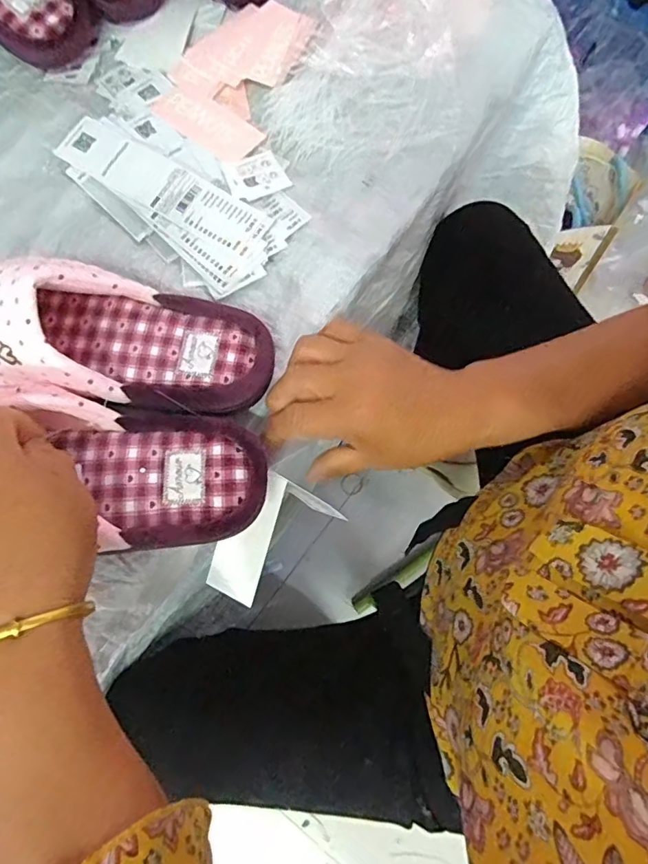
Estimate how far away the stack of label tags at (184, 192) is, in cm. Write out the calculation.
Edges: (97, 80), (290, 238)
True size ≈ 20.4 cm
Size in pixels = √((290 − 97)² + (238 − 80)²) = 249 px
Focal length ≈ 510 px
Depth = focal length × true size ÷ size in pixels = 510 × 20.4 ÷ 249 = 41.8 cm
